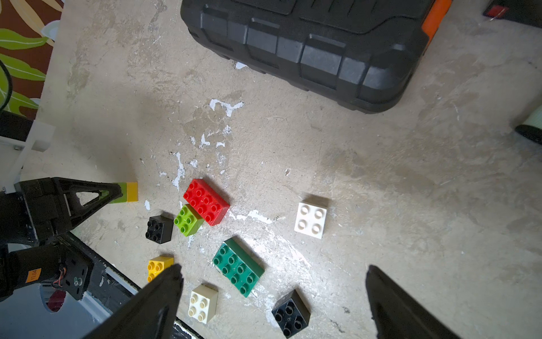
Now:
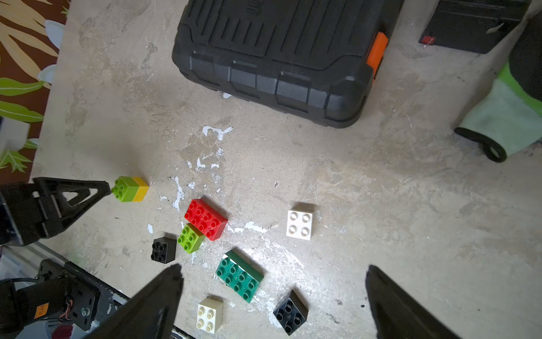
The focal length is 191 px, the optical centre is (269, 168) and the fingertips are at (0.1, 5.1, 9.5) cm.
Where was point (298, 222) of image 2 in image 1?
[309, 216]
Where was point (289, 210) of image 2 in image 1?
[300, 202]
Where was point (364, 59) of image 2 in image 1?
[420, 23]
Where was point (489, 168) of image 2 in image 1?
out of view
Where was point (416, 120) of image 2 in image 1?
[465, 112]
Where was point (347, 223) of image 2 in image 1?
[365, 224]
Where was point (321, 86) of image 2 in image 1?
[359, 55]
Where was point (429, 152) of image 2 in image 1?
[478, 152]
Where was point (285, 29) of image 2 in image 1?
out of view
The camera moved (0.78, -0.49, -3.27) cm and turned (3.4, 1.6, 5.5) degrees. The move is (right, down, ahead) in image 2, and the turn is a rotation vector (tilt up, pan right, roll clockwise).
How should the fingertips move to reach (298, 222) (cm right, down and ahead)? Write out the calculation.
In image 1: (309, 216)
Lens distortion: small
Corrected for the turn = (309, 216) rotated by (-3.4, -1.6, -5.5) degrees = (309, 224)
Parallax in x = 309 - 298 = 11 px
Pixels from centre = 309 - 269 = 40 px
Depth = (focal length · move right - pixels from centre · move ahead) / parallax = (191 · 0.78 - 40 · (-3.27)) / 11 = (148.98 - (-130.8)) / 11 = 279.78 / 11 = 25.4 cm
Right of the camera ≈ 3.9 cm
Down from the camera ≈ 6.6 cm
Offset = (right, down, depth) - fingertips = (3.9, 6.6, 25.4) - (0.1, 5.1, 9.5) = (3.8, 1.5, 15.9) cm
Between the fingers? no
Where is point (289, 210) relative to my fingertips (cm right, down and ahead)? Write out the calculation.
In image 1: (300, 202)
Lens distortion: small
Corrected for the turn = (300, 202) rotated by (-3.4, -1.6, -5.5) degrees = (299, 211)
Parallax in x = 299 - 289 = 10 px
Pixels from centre = 299 - 269 = 30 px
Depth = (focal length · move right - pixels from centre · move ahead) / parallax = (191 · 0.78 - 30 · (-3.27)) / 10 = (148.98 - (-98.1)) / 10 = 247.08 / 10 = 24.7 cm
Right of the camera ≈ 2.6 cm
Down from the camera ≈ 5.0 cm
Offset = (right, down, depth) - fingertips = (2.6, 5.0, 24.7) - (0.1, 5.1, 9.5) = (2.5, -0.1, 15.2) cm
Between the fingers? no
